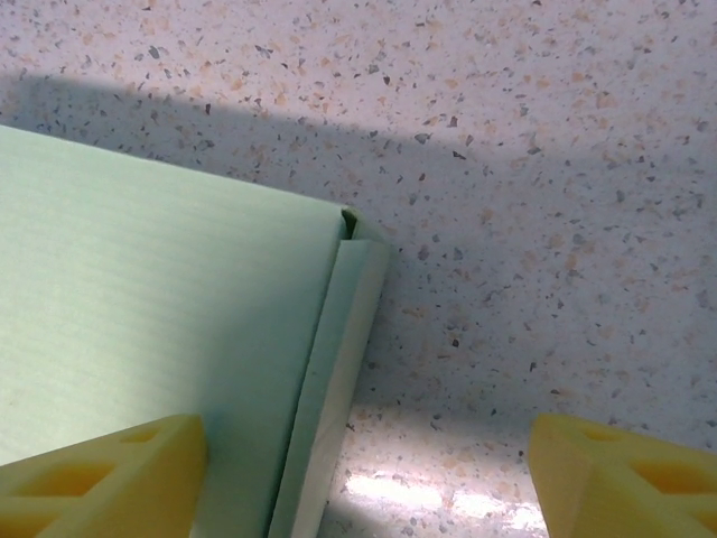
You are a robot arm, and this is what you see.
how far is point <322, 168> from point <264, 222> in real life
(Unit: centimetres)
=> About 5 centimetres.
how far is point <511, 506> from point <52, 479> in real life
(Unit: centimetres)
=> About 11 centimetres.
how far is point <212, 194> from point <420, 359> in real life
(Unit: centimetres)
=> About 7 centimetres.
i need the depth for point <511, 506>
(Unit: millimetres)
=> About 123 millimetres.
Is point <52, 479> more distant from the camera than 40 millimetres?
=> Yes.
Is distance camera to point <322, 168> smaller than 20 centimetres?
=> Yes.
